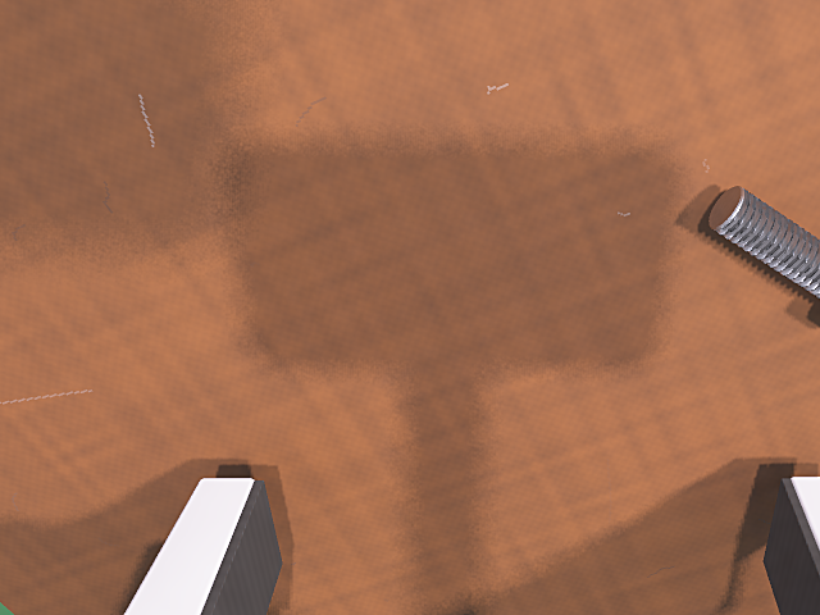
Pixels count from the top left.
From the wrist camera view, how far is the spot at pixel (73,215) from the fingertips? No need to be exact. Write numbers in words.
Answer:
ninety-three millimetres
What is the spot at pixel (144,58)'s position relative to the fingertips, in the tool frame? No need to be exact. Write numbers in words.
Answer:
fifty-five millimetres left, then eighty-three millimetres up, then eleven millimetres forward
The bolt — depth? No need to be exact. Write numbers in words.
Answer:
one hundred twenty-five millimetres
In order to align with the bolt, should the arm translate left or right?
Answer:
right
